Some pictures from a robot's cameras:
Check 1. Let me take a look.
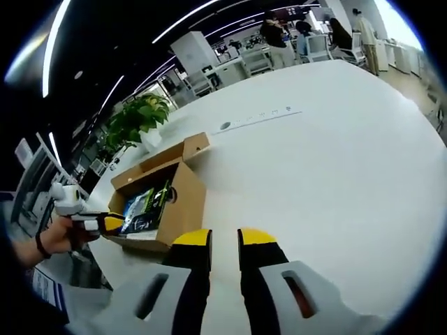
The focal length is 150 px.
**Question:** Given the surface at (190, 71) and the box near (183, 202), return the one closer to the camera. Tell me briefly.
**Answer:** The box near (183, 202) is nearer the lens.

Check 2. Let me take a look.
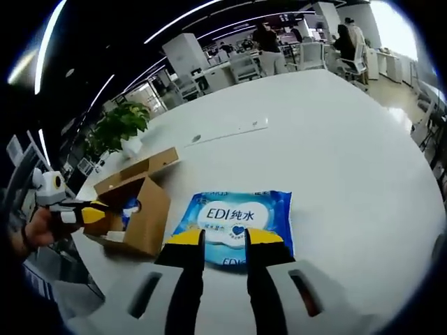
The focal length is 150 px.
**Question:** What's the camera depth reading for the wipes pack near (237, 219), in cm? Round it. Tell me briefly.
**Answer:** It's roughly 19 cm from the lens.

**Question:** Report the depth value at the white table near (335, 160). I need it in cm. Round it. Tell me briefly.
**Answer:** 23 cm, roughly.

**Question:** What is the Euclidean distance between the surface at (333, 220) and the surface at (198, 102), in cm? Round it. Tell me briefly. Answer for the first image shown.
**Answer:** approx 95 cm

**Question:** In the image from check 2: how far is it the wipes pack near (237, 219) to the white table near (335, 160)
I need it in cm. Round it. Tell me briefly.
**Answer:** Estimated: 22 cm.

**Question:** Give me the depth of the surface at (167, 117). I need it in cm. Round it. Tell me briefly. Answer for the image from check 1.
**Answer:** It's about 106 cm away.

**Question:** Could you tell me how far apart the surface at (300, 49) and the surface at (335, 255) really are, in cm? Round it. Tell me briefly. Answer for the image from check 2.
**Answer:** Straight line: 205 cm.

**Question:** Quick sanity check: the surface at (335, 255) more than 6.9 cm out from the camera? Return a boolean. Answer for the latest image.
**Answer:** True

